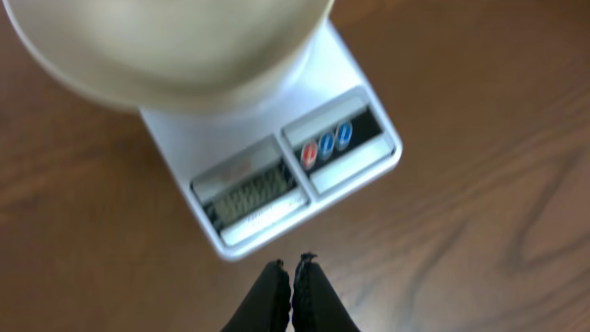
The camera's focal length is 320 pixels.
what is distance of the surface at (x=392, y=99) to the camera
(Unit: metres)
0.249 metres
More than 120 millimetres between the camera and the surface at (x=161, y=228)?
yep
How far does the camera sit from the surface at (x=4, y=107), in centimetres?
24.5 centimetres
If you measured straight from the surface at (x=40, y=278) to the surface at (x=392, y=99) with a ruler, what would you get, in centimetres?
29.4 centimetres
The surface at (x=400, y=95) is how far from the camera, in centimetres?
25.0 centimetres
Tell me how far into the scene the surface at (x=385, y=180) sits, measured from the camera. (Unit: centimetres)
24.0 centimetres
